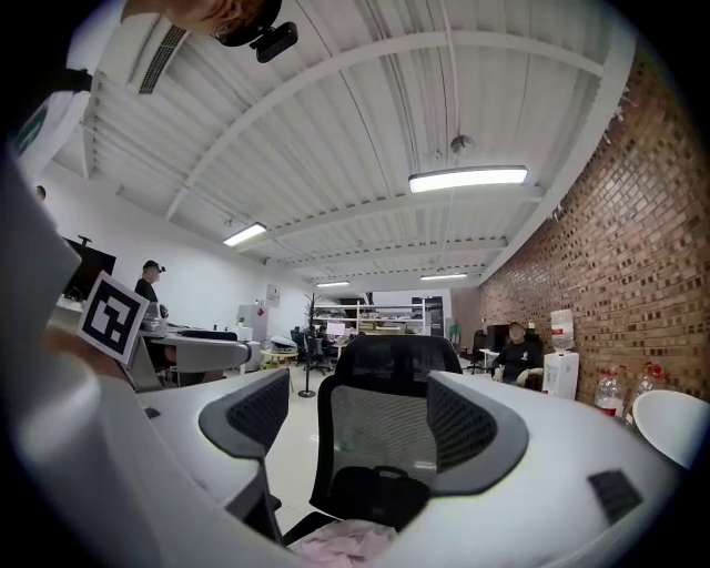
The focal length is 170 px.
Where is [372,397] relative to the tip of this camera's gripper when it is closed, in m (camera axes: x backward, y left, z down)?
(-0.329, -0.045, 0.269)

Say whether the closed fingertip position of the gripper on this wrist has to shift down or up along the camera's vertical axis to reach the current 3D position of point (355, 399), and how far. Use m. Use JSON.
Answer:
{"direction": "down", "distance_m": 0.291}

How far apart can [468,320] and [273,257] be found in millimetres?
5956

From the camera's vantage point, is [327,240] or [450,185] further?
[327,240]

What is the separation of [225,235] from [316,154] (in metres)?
2.915

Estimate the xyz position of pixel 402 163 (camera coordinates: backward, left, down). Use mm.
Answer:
(-1588, -475, -1365)

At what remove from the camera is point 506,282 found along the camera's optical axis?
2801 mm

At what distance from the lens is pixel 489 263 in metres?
3.922

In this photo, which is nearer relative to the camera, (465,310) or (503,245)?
(503,245)

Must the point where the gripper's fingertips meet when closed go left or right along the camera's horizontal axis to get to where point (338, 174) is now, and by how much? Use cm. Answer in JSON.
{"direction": "left", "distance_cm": 23.7}

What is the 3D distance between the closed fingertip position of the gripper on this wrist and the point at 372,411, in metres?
0.442

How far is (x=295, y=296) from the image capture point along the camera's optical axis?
16.709 ft

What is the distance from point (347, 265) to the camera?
4551 millimetres

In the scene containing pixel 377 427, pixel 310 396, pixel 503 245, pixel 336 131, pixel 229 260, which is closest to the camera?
pixel 377 427

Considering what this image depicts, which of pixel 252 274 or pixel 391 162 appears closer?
pixel 391 162

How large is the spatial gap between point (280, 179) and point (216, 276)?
2684 millimetres

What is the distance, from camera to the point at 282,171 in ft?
5.588

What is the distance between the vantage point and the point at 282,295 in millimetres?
4598

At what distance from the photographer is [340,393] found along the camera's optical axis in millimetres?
481

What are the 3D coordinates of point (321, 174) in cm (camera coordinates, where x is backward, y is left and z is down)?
(-179.1, 46.1, -136.0)

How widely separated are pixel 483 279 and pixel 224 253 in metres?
6.569

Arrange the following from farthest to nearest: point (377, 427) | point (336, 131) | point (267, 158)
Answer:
point (267, 158) → point (336, 131) → point (377, 427)

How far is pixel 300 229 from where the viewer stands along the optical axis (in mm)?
2696

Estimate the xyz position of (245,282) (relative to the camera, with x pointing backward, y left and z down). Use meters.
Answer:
(-3.696, 2.807, -0.108)

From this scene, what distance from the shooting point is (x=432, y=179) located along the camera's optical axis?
1306 millimetres

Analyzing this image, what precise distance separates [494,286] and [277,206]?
190.62 inches

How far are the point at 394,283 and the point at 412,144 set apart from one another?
3763 mm
